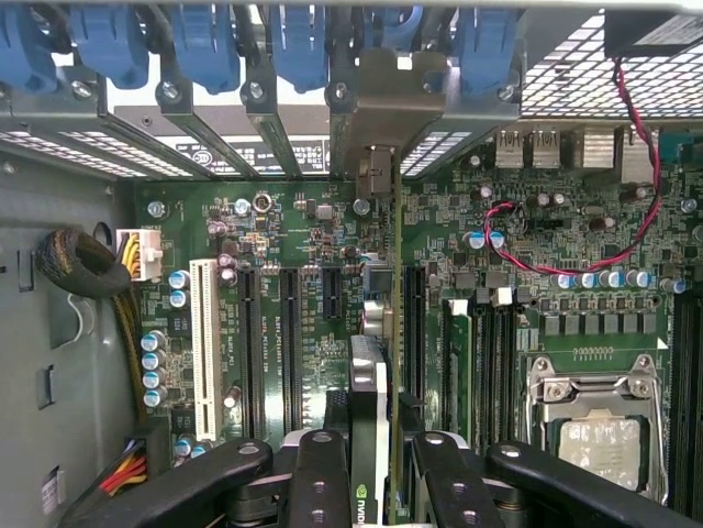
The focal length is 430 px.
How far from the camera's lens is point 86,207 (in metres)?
0.181

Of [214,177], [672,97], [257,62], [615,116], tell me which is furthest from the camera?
[214,177]

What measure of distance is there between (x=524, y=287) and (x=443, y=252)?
0.150 feet

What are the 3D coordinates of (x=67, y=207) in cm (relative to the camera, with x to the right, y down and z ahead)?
(-11.1, -2.4, 16.8)

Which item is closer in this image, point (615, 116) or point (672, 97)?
point (672, 97)

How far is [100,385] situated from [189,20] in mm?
164

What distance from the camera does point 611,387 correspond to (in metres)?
0.223

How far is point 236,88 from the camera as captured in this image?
10.0cm

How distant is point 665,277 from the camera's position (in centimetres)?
22.4

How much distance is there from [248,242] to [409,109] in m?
0.129

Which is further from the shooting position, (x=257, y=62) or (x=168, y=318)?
(x=168, y=318)

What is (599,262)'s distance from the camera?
0.727 feet

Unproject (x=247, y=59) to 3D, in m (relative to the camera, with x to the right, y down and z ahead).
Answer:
(-0.024, -0.048, 0.099)

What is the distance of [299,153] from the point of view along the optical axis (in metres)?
0.163

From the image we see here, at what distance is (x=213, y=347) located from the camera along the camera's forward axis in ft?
0.682

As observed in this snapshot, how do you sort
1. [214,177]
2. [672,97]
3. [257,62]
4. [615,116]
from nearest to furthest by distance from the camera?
[257,62] → [672,97] → [615,116] → [214,177]

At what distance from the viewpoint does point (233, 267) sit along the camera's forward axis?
0.688 feet

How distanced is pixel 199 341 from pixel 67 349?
0.178 ft

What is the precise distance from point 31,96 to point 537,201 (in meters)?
0.204

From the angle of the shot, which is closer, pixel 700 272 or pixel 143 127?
pixel 143 127

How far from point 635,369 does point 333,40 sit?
225 mm

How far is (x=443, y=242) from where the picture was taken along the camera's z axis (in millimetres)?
217

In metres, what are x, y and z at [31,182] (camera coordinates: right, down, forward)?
(-0.110, -0.030, 0.147)
